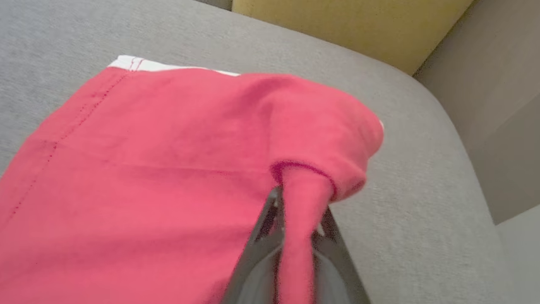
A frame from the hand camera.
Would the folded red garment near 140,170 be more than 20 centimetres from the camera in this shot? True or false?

false

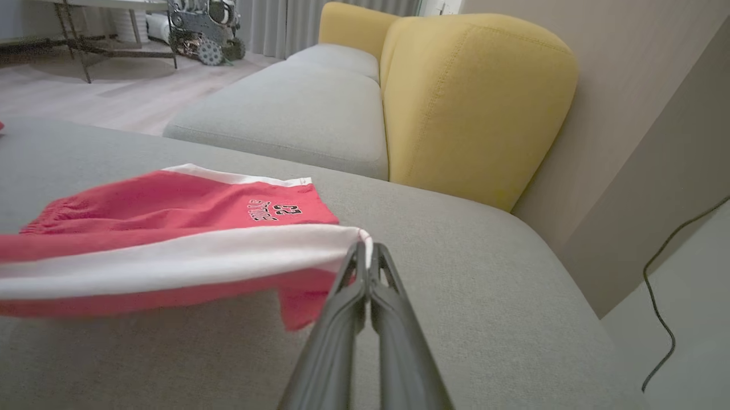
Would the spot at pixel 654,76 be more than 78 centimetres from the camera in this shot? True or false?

false

